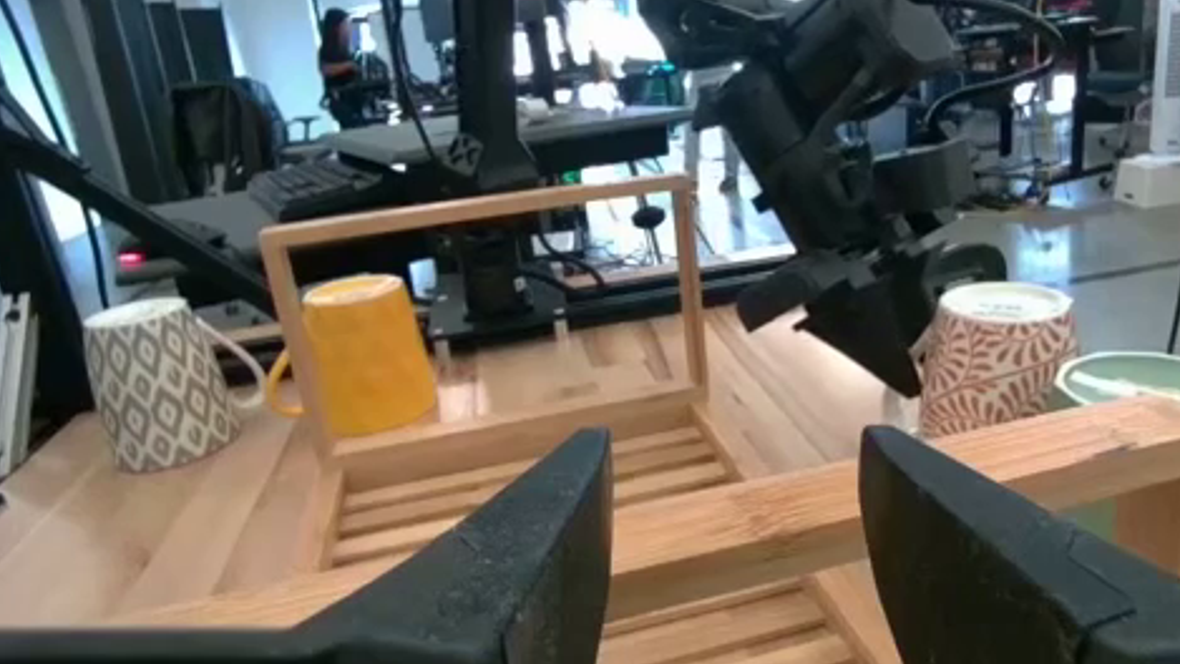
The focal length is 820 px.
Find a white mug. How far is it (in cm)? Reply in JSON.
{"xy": [167, 408], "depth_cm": 56.0}
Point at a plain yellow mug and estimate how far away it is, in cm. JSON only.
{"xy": [376, 370], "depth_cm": 58.5}
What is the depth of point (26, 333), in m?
0.650
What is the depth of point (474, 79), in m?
0.668
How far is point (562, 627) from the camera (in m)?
0.077
